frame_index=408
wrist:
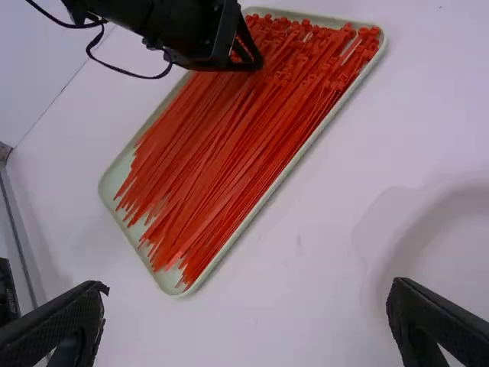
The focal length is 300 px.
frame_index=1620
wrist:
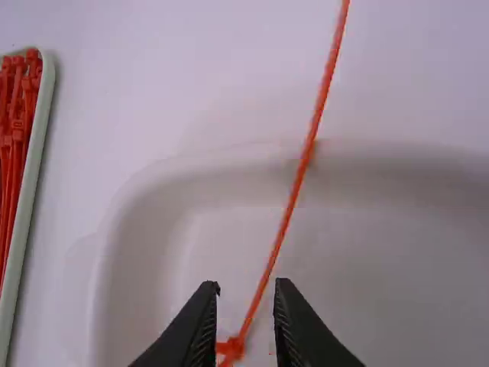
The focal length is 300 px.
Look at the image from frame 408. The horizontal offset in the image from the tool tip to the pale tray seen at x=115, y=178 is 7.8 inches to the left.
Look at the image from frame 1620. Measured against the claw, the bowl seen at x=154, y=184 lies left.
